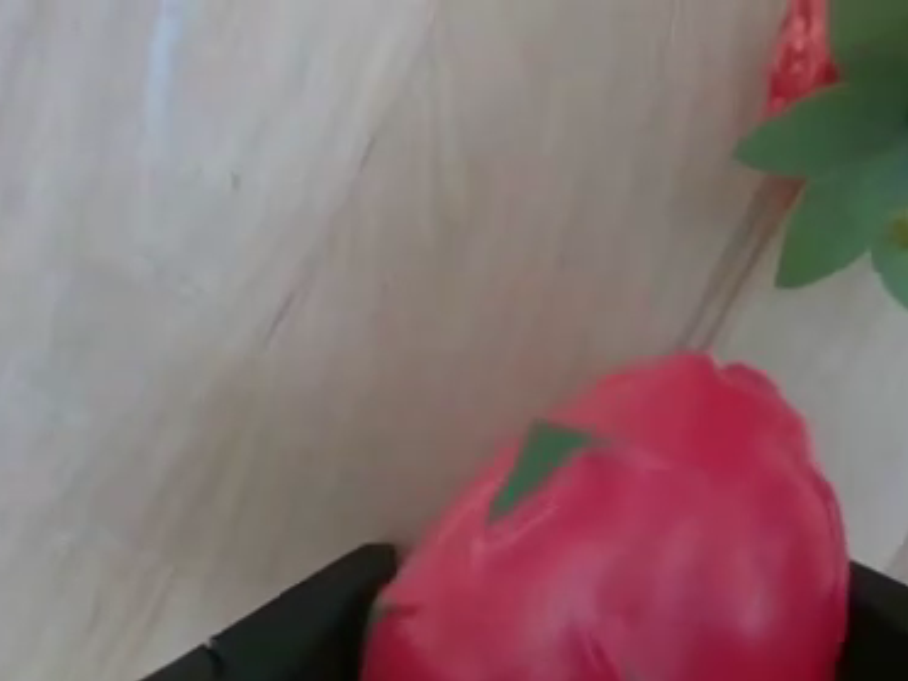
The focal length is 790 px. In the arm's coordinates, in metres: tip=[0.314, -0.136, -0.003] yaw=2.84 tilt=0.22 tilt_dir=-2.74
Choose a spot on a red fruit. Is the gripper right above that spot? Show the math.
Red fruit: at (607, 633)
Where the gripper would land: (592, 582)
Offset right in the image ≈ -0.008 m
Offset up in the image ≈ 0.008 m (as if seen from straight overhead; perspective puts the point's pixel below the landing spot)
Image right, in the arm's axes = (cos(yaw), sin(yaw)) = (cos(2.84), sin(2.84)) = (-0.955, 0.297)
Image up, in the arm's axes = (-sin(yaw), cos(yaw)) = (-0.297, -0.955)
Move = offset right * image right + offset up * image up = -0.008 * (-0.955, 0.297) + 0.008 * (-0.297, -0.955) = (0.005, -0.010) m
Goal = tip + move = (0.314, -0.136) + (0.005, -0.010) = (0.319, -0.146) m
Distance to move = sqrt(0.005^2 + (-0.010)^2) = 0.011 m
Lined up (within 0.02 m)? 0.011 < 0.02, so yes
